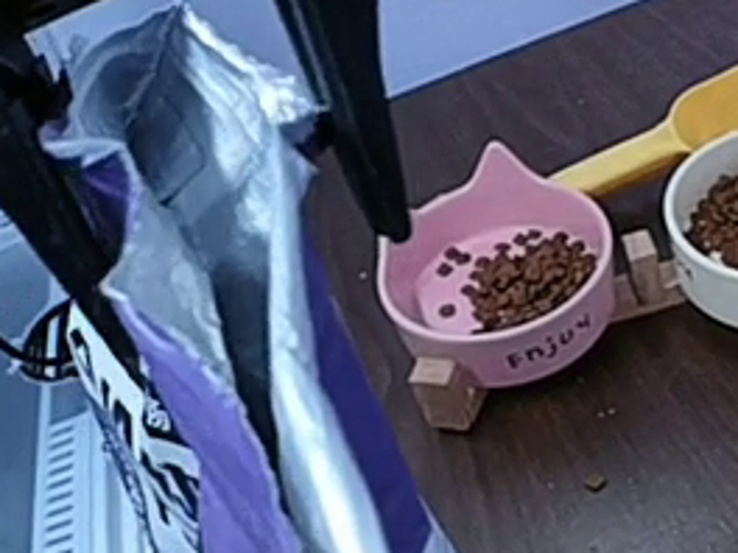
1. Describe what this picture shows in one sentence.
An open purple bag with a silvery lining is between two black gripper fingers, beside a pink bowl and a white bowl of brown kibble and a yellow scoop on a dark wooden surface.
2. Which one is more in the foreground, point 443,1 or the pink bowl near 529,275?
The pink bowl near 529,275.
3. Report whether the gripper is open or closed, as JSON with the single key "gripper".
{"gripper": "open"}
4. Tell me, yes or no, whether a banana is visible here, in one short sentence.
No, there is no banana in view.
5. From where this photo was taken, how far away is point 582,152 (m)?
0.628 m.
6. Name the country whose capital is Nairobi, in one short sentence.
Nairobi is the capital of Kenya.
